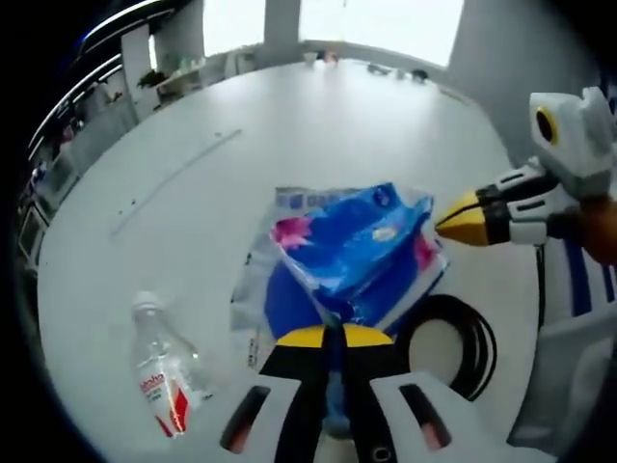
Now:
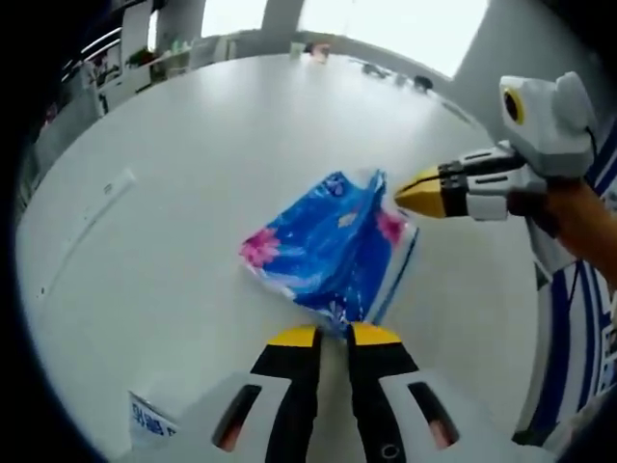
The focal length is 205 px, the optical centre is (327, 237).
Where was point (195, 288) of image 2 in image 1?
[317, 161]
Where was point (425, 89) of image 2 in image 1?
[423, 79]
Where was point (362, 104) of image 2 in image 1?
[376, 95]
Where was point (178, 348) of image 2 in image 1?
[312, 182]
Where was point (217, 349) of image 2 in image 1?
[336, 179]
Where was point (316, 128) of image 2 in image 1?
[353, 108]
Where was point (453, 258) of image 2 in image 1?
[447, 160]
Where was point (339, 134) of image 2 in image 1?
[368, 110]
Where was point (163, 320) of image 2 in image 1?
[299, 173]
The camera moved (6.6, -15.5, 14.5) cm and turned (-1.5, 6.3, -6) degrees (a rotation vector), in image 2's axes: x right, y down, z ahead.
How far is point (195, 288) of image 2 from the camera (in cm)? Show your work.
In image 1: (317, 161)
Lens distortion: too large to triangulate
Depth by eye ~ 12.5 cm
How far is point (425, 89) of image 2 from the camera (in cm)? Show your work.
In image 1: (423, 79)
Lens distortion: too large to triangulate
Depth by eye ~ 86.1 cm
